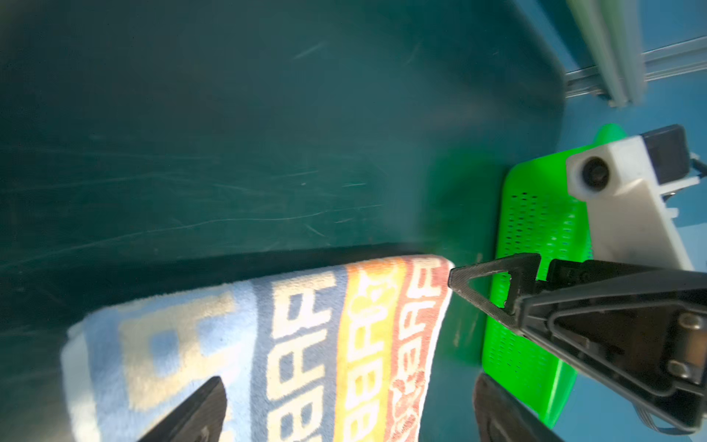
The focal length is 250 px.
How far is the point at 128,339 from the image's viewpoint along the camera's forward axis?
10.2 cm

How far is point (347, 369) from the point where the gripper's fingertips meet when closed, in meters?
0.10

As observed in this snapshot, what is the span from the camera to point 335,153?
0.531 ft

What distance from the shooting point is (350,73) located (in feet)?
0.52

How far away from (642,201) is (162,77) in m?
0.25

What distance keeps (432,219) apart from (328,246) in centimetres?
12.1

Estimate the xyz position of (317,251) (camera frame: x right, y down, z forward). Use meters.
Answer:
(-0.022, 0.015, 0.166)

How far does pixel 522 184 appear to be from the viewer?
302 millimetres

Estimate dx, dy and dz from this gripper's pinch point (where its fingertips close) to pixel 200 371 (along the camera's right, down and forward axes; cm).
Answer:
(-7.2, 1.4, 2.6)

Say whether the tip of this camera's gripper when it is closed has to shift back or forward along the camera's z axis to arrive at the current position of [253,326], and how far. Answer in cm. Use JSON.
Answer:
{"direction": "forward", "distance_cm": 3.8}

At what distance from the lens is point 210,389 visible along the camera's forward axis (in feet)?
0.27

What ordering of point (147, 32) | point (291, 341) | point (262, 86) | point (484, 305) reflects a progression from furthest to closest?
point (484, 305)
point (291, 341)
point (262, 86)
point (147, 32)

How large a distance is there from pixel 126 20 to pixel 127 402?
5.64 inches

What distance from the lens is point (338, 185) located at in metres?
0.17

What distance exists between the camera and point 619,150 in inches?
5.54

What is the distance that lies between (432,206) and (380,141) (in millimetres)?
91

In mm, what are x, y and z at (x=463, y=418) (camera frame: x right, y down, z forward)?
(178, 279, 388)

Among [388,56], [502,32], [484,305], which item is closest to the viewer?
[388,56]

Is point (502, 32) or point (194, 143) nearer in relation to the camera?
point (194, 143)

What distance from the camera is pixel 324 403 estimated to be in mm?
176

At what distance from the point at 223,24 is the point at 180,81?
0.03 meters

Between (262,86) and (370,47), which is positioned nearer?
(262,86)

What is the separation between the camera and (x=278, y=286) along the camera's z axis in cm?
13.8

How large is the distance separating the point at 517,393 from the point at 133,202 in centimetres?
44.7

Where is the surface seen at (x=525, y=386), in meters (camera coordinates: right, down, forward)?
(0.228, 0.192, 0.321)

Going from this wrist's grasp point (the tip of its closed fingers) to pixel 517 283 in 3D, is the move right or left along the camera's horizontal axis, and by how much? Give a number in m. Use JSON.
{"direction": "right", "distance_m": 0.139}
